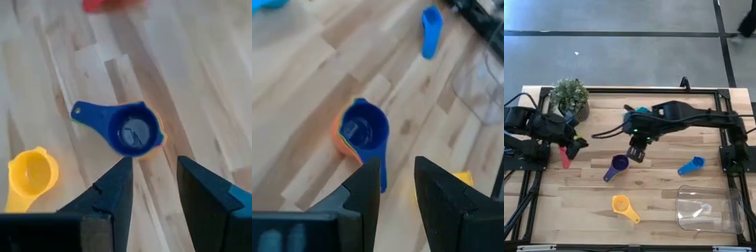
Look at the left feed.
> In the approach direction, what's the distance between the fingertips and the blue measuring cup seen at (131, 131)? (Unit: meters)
0.24 meters.
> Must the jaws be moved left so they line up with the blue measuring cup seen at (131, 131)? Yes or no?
Yes.
